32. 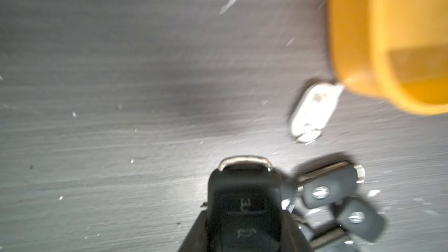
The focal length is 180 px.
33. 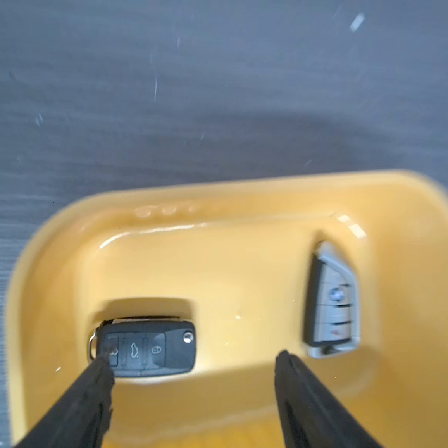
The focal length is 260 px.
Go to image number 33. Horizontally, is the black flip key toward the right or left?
left
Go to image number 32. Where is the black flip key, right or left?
right
